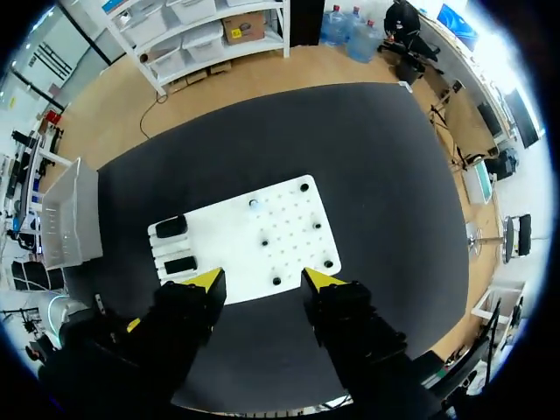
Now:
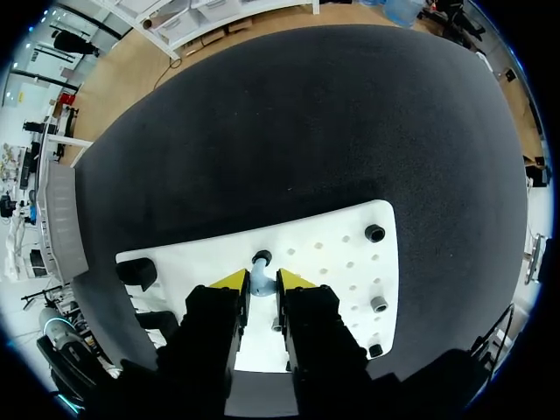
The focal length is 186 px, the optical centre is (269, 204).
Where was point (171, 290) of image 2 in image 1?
[195, 239]
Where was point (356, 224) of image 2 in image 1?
[295, 185]
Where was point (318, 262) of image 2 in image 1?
[280, 204]
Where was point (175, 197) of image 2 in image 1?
[204, 182]
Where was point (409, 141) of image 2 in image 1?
[322, 148]
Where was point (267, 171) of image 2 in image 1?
[253, 167]
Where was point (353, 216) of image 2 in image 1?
[294, 182]
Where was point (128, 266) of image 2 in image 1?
[168, 222]
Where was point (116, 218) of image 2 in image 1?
[151, 201]
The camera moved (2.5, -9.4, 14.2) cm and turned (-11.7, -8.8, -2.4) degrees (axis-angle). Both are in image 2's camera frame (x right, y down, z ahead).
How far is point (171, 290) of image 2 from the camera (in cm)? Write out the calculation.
Match in image 1: (195, 239)
Lens distortion: too large to triangulate
Estimated depth ~ 15.1 cm
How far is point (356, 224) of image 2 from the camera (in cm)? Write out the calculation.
Match in image 1: (295, 185)
Lens distortion: too large to triangulate
Estimated depth ~ 11.5 cm
